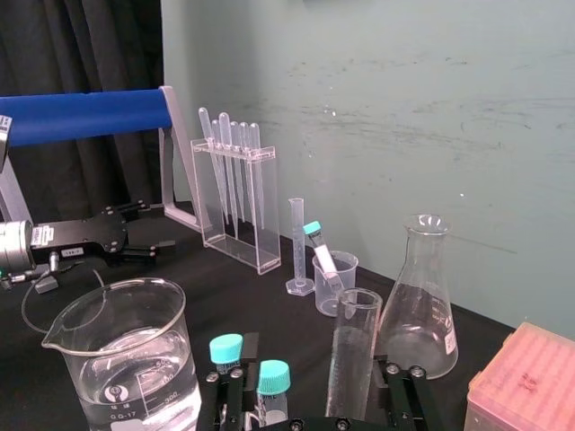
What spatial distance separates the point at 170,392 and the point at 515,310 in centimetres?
65.6

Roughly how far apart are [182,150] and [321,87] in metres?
0.386

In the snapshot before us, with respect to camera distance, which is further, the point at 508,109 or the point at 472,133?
the point at 472,133

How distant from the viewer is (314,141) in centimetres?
93.0

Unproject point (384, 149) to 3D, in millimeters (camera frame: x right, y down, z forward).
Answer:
(211, -155, 780)

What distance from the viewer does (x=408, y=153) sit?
2.428 ft

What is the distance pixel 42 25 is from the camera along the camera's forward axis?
88.1cm

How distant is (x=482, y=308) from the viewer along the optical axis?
28.13 inches

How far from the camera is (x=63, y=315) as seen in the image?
266mm

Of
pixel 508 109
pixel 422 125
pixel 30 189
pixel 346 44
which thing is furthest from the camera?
pixel 30 189

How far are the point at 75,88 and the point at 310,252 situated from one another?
78.5cm

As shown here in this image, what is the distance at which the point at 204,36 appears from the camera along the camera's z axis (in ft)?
3.827

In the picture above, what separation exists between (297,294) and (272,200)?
14.4 cm

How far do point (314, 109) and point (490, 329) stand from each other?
0.664 m

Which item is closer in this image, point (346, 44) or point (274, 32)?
point (346, 44)

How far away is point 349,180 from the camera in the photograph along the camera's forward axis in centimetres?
87.9

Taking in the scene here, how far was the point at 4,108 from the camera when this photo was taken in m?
0.494

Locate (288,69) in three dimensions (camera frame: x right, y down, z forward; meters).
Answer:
(0.001, -0.394, 0.927)

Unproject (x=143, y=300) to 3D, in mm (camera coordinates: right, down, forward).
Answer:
(-130, 72, 314)

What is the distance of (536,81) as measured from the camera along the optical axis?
0.543 metres

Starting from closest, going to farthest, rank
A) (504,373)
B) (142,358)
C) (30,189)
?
(142,358) → (504,373) → (30,189)

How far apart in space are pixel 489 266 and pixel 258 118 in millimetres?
743

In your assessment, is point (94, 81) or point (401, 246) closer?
point (401, 246)
